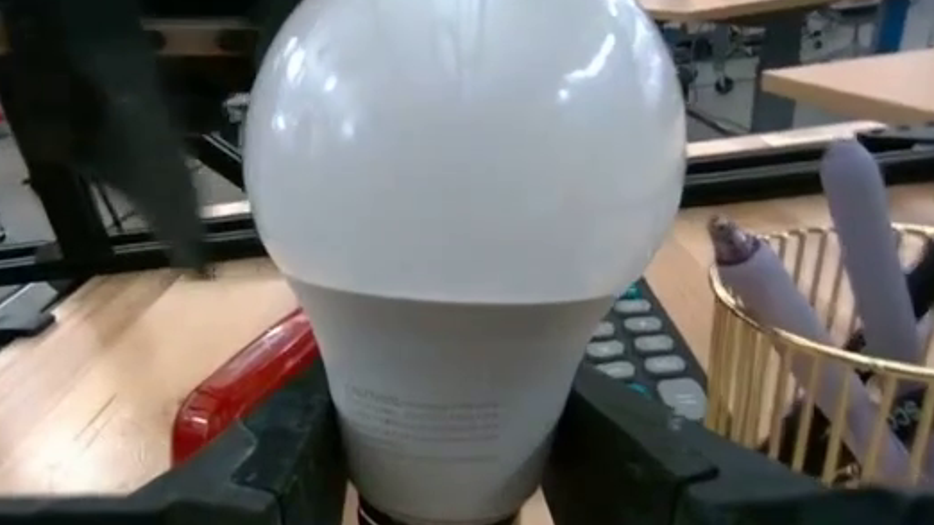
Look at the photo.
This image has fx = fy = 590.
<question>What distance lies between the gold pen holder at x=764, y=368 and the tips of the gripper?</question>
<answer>8.9 cm, roughly.</answer>
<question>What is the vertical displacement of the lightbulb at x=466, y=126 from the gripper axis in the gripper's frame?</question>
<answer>That's 5.0 cm up, gripper frame.</answer>
